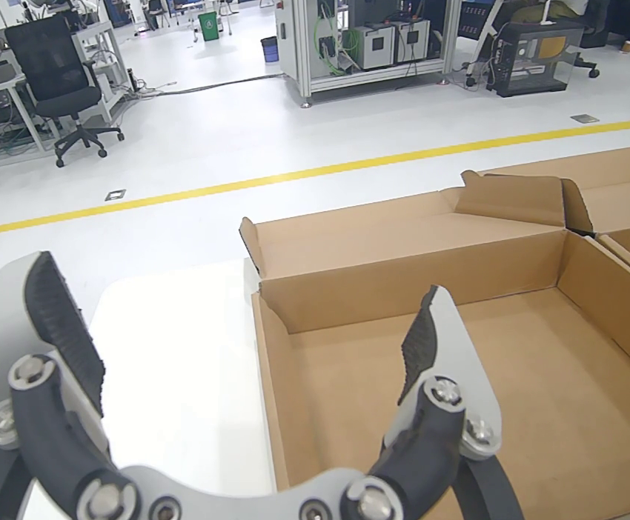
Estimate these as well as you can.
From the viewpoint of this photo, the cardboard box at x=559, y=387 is 32.5 cm away.
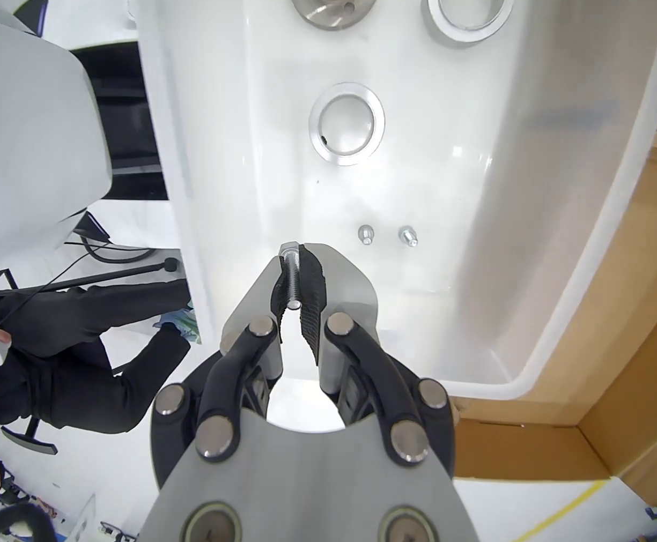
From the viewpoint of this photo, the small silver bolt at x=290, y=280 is 12.4 cm away.
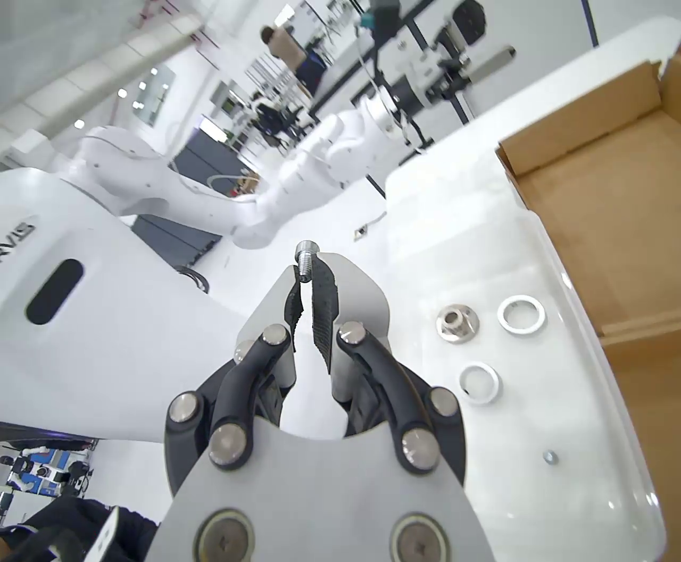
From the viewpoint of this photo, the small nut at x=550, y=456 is 21.9 cm away.
